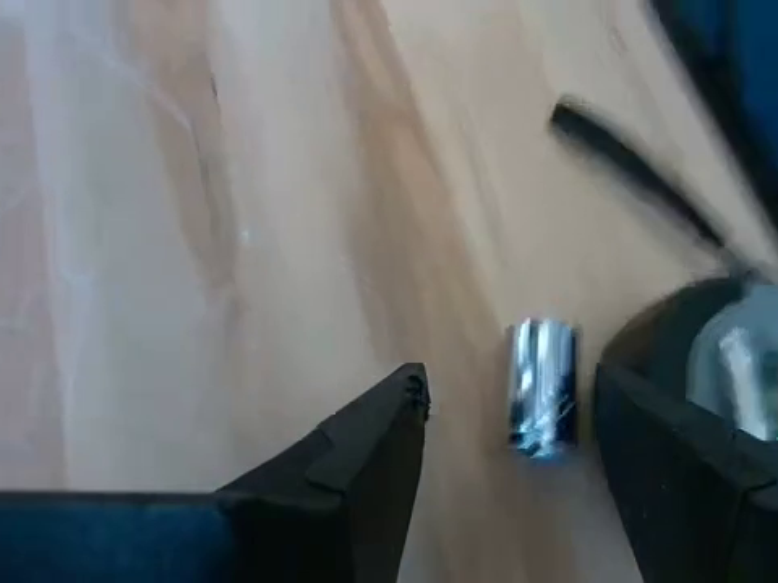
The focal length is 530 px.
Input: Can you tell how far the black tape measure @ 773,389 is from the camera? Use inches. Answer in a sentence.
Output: Looking through the camera, the black tape measure @ 773,389 is about 4.1 in away.
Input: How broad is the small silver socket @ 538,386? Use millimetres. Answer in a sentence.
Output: Measured across, the small silver socket @ 538,386 comes to 14 mm.
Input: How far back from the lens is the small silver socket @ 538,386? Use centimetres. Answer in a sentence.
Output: The small silver socket @ 538,386 lies at roughly 11.1 cm from the camera.
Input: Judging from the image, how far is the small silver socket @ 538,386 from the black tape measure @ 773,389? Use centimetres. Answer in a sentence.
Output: The straight-line distance between the small silver socket @ 538,386 and the black tape measure @ 773,389 is 4.7 cm.
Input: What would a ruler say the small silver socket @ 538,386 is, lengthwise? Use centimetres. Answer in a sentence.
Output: Along its longest axis, the small silver socket @ 538,386 measures 2.9 cm.
